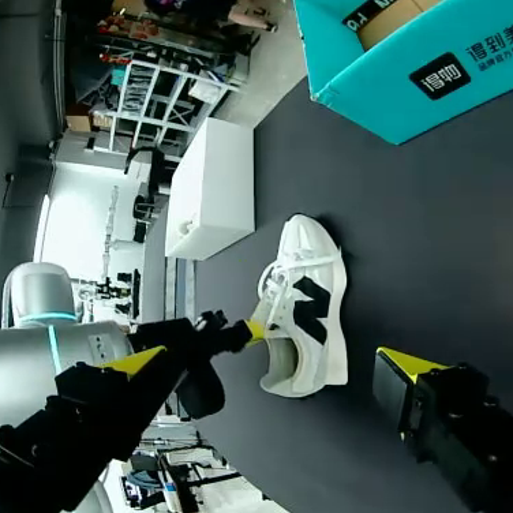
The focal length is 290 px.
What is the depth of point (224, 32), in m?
3.753
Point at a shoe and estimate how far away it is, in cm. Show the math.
Position in the image: (302, 287)
Edge pixels: (258, 306), (340, 305)
Size in pixels = sqrt((340 - 258)^2 + (306 - 305)^2) = 82 px
Actual size ≈ 12.1 cm
Distance from the camera = focal length * actual size / size in pixels = 290 * 12.1 / 82 = 42.8 cm
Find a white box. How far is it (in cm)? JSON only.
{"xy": [212, 209], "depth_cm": 63.5}
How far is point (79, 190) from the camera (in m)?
4.166
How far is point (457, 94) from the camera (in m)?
0.239
